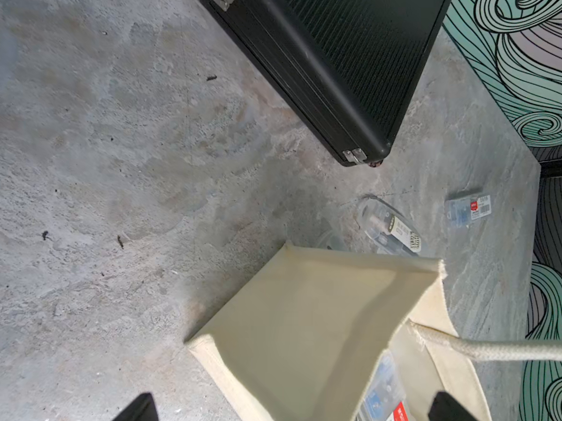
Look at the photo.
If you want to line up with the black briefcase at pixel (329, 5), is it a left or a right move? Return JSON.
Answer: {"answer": "right"}
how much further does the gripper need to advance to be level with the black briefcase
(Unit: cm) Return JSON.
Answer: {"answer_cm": 25.4}
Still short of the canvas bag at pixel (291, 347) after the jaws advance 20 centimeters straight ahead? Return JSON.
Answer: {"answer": false}
